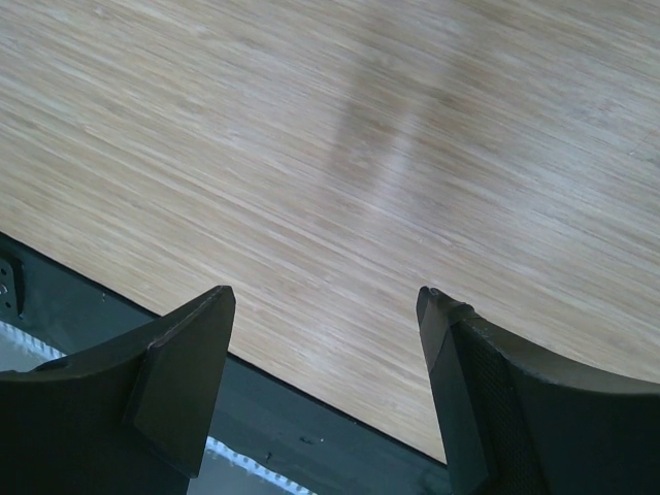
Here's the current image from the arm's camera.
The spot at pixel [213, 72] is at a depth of 22.3 cm.
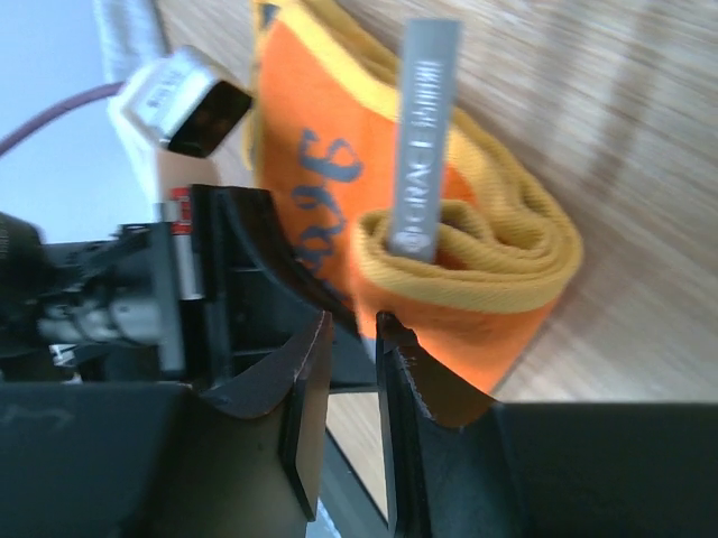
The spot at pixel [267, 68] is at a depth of 19.6 cm.
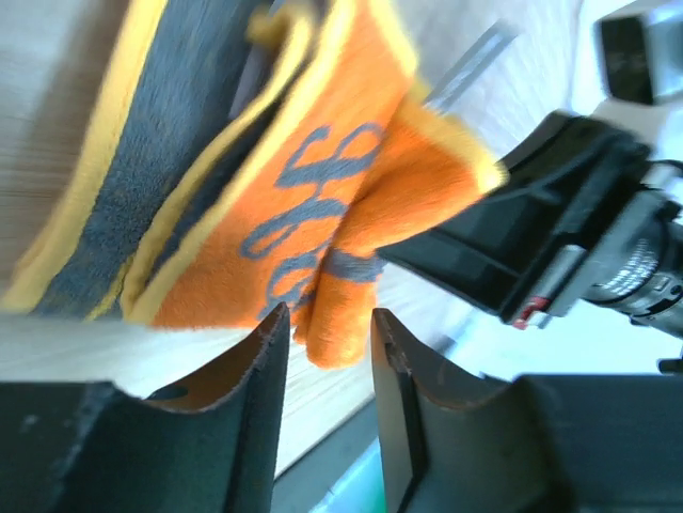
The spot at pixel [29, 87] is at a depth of 8.3 cm.
